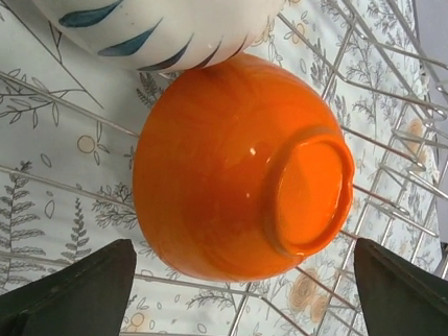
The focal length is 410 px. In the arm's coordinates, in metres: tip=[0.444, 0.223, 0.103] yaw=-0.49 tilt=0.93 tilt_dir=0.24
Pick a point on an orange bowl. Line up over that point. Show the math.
Orange bowl: pixel (242, 185)
Where the gripper would land: (223, 238)
Offset right in the image ≈ 0.006 m
Offset up in the image ≈ 0.021 m
Image right, in the arm's axes = (cos(yaw), sin(yaw)) = (cos(-0.49), sin(-0.49)) = (0.882, -0.471)
Image up, in the arm's axes = (-sin(yaw), cos(yaw)) = (0.471, 0.882)
Move = offset right × image right + offset up × image up = 0.006 × (0.882, -0.471) + 0.021 × (0.471, 0.882) = (0.015, 0.016) m
New position = tip + move = (0.444, 0.223) + (0.015, 0.016) = (0.459, 0.239) m
Length of the move = √(0.015² + 0.016²) = 0.022 m
Lined up to begin with (within 0.02 m)? 0.022 ≥ 0.02, so no
